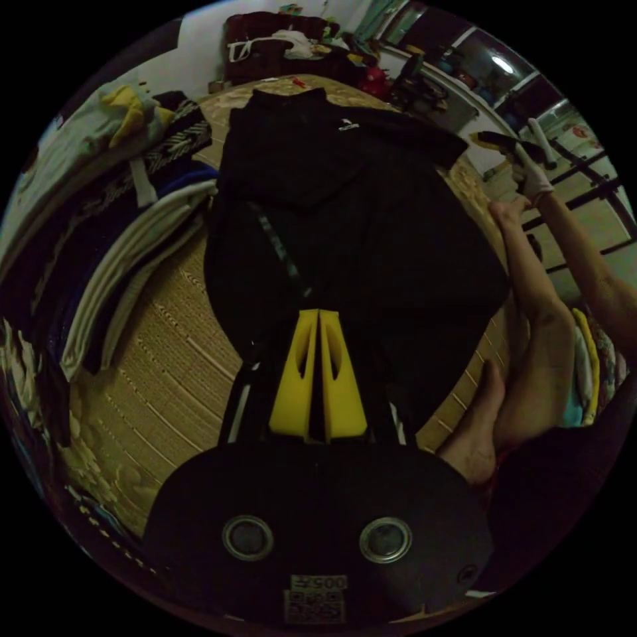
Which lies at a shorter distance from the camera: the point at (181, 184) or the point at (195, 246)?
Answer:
point at (181, 184)
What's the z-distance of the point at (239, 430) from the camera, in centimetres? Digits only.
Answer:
6.1
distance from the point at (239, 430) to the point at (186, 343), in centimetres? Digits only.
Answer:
21.4
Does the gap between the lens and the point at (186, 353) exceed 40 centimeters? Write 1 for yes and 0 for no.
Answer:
0
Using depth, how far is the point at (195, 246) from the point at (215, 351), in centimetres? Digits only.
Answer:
16.2
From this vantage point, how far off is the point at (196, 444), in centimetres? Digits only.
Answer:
19.6
